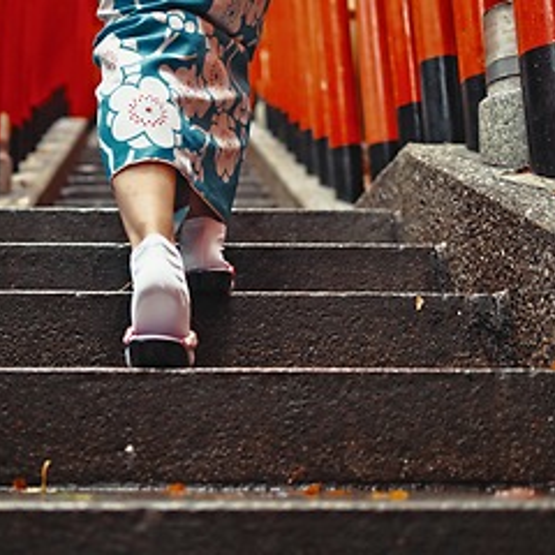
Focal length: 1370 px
<question>Does the white tabi sock at (158, 290) measure less than 0.1 m from side to side? Answer yes or no.</question>
<answer>Yes.</answer>
<question>Now find how far the stone step edge at (190, 373) is from the white tabi sock at (158, 290). In meters, please. Just the number.</question>
<answer>0.1</answer>
